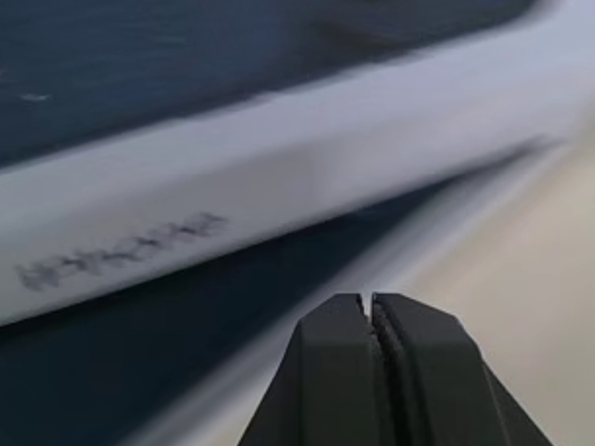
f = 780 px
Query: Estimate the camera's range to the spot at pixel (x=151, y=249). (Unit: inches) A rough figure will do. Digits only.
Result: 5
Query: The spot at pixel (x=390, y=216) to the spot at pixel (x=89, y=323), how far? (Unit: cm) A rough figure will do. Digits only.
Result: 6
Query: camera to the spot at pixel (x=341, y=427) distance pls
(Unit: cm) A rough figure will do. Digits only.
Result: 7
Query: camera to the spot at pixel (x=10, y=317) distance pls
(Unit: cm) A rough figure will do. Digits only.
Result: 12
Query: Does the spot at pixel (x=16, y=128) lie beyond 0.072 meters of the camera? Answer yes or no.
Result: Yes
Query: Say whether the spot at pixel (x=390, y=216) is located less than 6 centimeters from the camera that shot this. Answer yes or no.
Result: No
